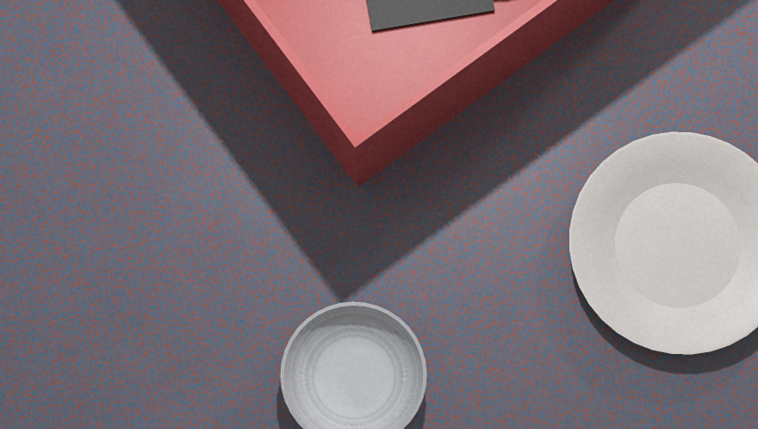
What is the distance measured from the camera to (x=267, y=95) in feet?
4.767

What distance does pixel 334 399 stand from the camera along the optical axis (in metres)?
1.409

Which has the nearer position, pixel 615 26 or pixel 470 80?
pixel 470 80

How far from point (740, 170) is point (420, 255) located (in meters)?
0.271

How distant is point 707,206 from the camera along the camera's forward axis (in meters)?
1.433

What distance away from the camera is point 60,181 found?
144.2cm

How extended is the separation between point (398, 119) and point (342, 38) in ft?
0.626

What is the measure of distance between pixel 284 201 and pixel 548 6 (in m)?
0.290

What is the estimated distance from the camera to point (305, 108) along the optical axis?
1.406 meters

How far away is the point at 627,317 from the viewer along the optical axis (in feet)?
4.617

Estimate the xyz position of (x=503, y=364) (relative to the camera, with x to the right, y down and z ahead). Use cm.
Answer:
(10.2, 12.2, 141.7)

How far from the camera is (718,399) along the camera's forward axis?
1.412m

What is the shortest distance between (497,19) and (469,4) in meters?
0.027

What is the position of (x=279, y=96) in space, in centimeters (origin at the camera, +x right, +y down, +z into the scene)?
(-8.3, -9.9, 145.3)

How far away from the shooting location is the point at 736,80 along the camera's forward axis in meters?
1.454

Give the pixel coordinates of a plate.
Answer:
(670, 242)
